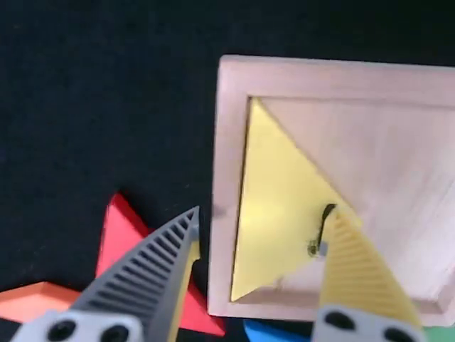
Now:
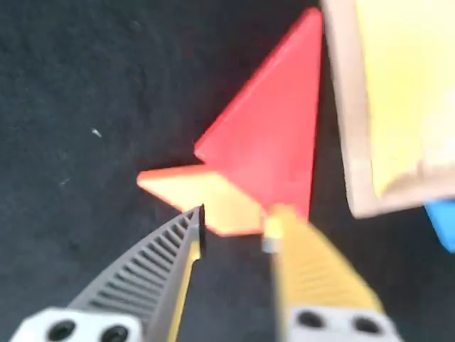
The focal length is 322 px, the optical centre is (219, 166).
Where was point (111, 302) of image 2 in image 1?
on the gripper
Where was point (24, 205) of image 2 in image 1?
out of view
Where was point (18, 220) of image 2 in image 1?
out of view
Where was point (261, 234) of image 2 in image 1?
hidden
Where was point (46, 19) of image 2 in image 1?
out of view
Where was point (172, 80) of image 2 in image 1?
[21, 196]
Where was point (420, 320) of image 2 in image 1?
out of view
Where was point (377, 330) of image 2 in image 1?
on the gripper
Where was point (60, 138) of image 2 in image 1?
out of view
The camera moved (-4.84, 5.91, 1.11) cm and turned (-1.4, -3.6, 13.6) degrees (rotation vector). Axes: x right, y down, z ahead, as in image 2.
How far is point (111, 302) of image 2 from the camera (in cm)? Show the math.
Match in image 1: it moves with the camera, so can't triangulate
Depth ≈ 8.1 cm
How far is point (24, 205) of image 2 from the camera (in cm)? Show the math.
Match in image 1: out of view, so can't triangulate
Depth ≈ 15.4 cm
